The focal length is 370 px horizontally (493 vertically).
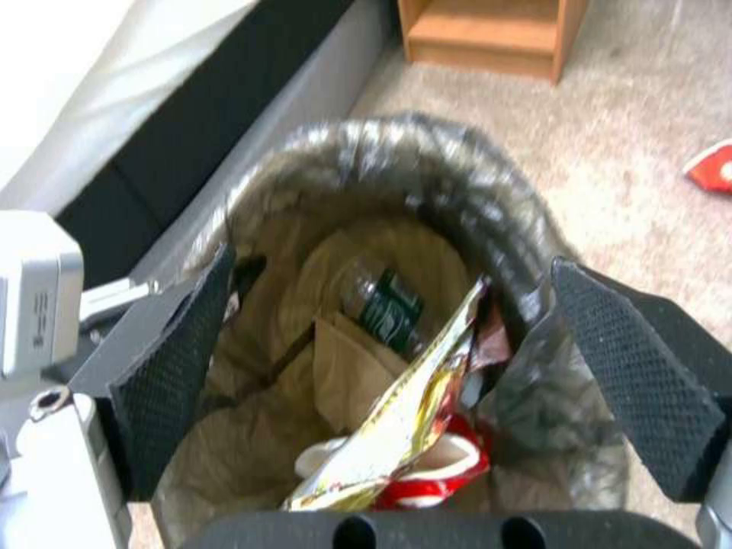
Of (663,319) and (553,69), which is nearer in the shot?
(663,319)

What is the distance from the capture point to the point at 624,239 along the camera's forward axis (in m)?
0.589

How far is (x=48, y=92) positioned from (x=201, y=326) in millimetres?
494

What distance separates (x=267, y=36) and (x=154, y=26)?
8.59 inches

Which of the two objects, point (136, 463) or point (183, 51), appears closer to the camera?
point (136, 463)

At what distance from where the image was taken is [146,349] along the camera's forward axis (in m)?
0.078

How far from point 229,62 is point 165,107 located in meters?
0.126

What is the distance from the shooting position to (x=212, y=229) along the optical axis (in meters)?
0.195

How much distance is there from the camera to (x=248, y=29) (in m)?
0.649

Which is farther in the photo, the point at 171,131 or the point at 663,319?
the point at 171,131

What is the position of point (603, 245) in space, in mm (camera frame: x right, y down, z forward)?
(387, -32, 595)

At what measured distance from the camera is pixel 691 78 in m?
0.705

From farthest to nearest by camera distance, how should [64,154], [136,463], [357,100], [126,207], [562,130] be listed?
[357,100] > [562,130] > [126,207] > [64,154] > [136,463]

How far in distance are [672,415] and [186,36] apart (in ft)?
2.125

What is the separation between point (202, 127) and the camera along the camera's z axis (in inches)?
25.28

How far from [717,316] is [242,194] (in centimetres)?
63.1

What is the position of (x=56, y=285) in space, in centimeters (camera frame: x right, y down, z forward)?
(-13.4, 0.5, 16.0)

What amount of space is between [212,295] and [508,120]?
82.4 cm

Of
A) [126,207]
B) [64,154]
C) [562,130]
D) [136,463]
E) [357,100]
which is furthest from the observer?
[357,100]

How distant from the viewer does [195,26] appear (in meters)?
0.559

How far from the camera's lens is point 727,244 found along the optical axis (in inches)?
21.21

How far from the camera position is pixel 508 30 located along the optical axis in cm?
84.0

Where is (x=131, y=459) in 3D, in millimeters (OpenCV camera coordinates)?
(-45, 27, 70)
